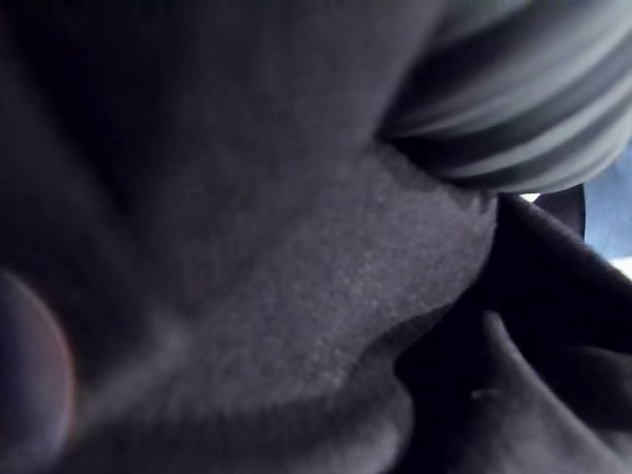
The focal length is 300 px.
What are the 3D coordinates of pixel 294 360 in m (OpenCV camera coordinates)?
(-0.006, 0.022, 0.058)

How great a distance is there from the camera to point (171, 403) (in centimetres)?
5.1

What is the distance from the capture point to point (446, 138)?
64mm

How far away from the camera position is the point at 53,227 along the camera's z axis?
1.90 inches

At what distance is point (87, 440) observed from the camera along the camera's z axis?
4.5 centimetres

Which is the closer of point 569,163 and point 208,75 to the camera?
point 208,75

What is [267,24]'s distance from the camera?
45 mm

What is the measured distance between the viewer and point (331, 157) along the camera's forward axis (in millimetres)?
58

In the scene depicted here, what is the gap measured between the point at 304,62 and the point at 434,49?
0.021m

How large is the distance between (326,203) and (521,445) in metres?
0.053

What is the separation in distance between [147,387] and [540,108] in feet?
0.291

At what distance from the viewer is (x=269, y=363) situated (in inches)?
2.25

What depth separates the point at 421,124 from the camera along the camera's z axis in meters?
0.059

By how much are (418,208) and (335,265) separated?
23 millimetres

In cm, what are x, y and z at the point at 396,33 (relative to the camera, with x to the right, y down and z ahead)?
(1.1, -3.3, 4.6)

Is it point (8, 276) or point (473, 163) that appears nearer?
point (8, 276)

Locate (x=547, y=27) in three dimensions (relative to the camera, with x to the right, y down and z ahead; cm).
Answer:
(3.5, -3.5, 4.6)

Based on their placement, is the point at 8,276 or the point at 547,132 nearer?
the point at 8,276

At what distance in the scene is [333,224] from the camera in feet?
0.200

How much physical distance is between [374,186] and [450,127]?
0.019 meters
